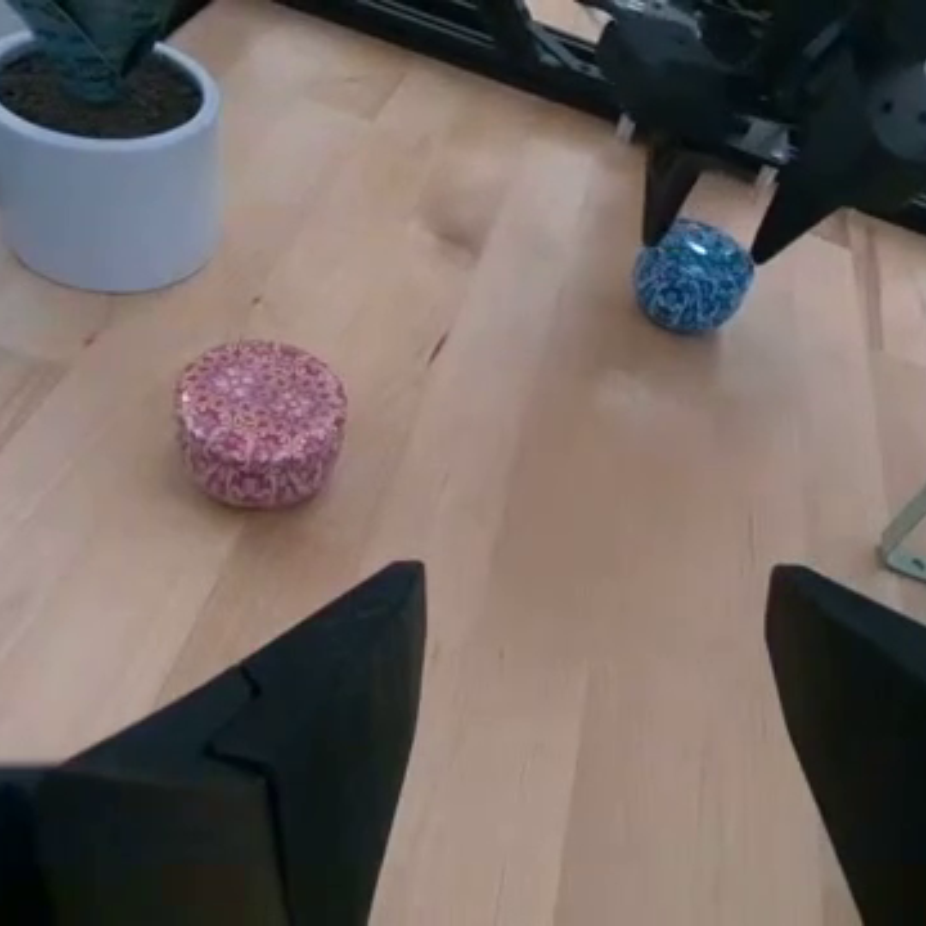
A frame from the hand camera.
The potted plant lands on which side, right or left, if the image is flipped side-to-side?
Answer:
right
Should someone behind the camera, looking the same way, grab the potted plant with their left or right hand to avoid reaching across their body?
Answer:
left
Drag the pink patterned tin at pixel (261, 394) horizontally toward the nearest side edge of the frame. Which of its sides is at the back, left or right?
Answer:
right
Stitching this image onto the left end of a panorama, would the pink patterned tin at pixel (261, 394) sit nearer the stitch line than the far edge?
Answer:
no
